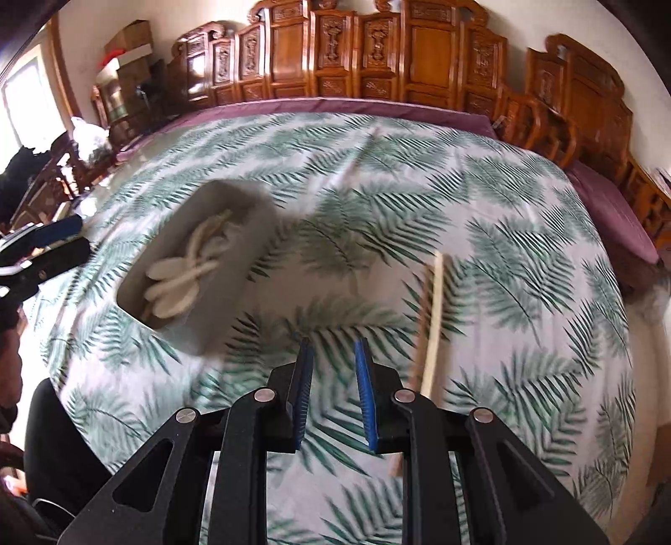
Between the spot at pixel [534, 329] and the spot at pixel [289, 473], what's the distance in inches? Answer in JSON. -> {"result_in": 10.6}
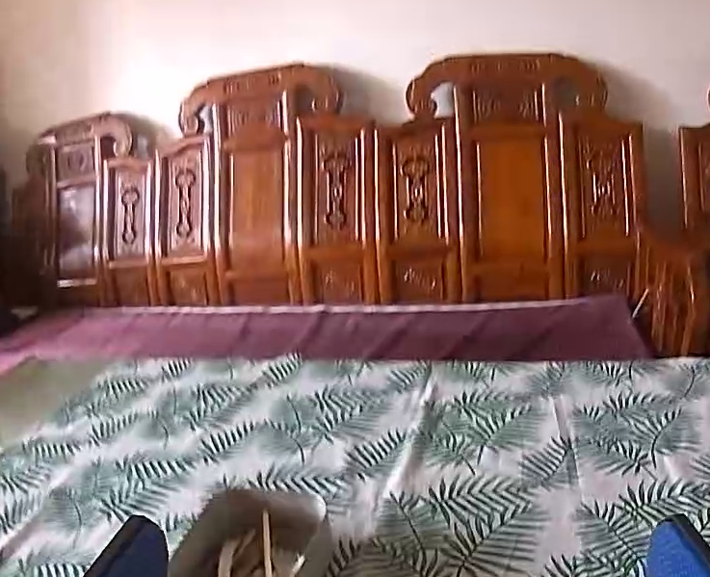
Between the spot at pixel [73, 483] and the spot at pixel [614, 66], what's the distance in inches? Answer in JSON. -> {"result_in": 59.1}
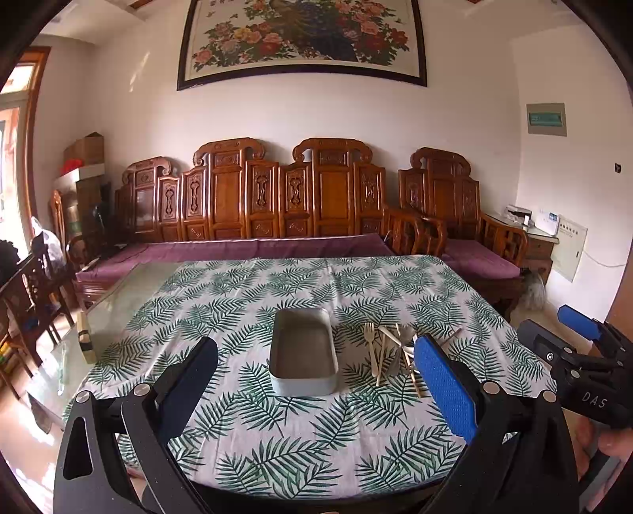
Between the spot at pixel [185, 230] and the spot at pixel [308, 416], what's the distance in inches? Answer in JSON. -> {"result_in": 61.4}
